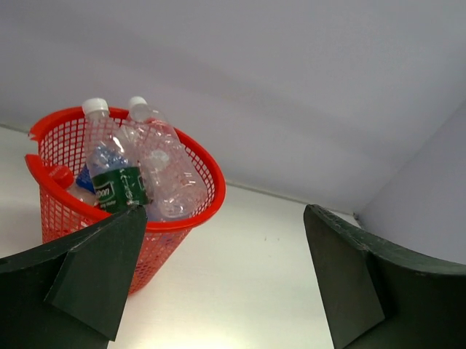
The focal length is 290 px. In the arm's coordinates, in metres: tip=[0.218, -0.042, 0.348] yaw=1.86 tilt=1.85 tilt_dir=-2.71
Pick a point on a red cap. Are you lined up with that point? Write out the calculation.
Red cap: at (62, 175)
Going straight down, the gripper lands: below the picture
Offset right in the picture: about -0.134 m
Offset up in the picture: about 0.141 m
Picture right, in the arm's axes = (cos(yaw), sin(yaw)) = (cos(1.86), sin(1.86)) = (-0.285, 0.958)
Picture up, in the arm's axes = (-sin(yaw), cos(yaw)) = (-0.958, -0.285)
Move = offset right * picture right + offset up * picture up = -0.134 * (-0.285, 0.958) + 0.141 * (-0.958, -0.285) = (-0.097, -0.169) m
Goal = tip + move = (0.218, -0.042) + (-0.097, -0.169) = (0.121, -0.211) m
Length of the move = sqrt((-0.097)^2 + (-0.169)^2) = 0.195 m
Lined up (within 0.02 m)? 0.195 >= 0.02, so no
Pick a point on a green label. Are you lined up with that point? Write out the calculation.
Green label: at (120, 187)
Going straight down, the gripper lands: below the picture
Offset right in the picture: about -0.078 m
Offset up in the picture: about 0.177 m
Picture right, in the arm's axes = (cos(yaw), sin(yaw)) = (cos(1.86), sin(1.86)) = (-0.285, 0.958)
Picture up, in the arm's axes = (-sin(yaw), cos(yaw)) = (-0.958, -0.285)
Move = offset right * picture right + offset up * picture up = -0.078 * (-0.285, 0.958) + 0.177 * (-0.958, -0.285) = (-0.147, -0.125) m
Goal = tip + move = (0.218, -0.042) + (-0.147, -0.125) = (0.071, -0.167) m
Length of the move = sqrt((-0.147)^2 + (-0.125)^2) = 0.193 m
Lined up (within 0.02 m)? 0.193 >= 0.02, so no
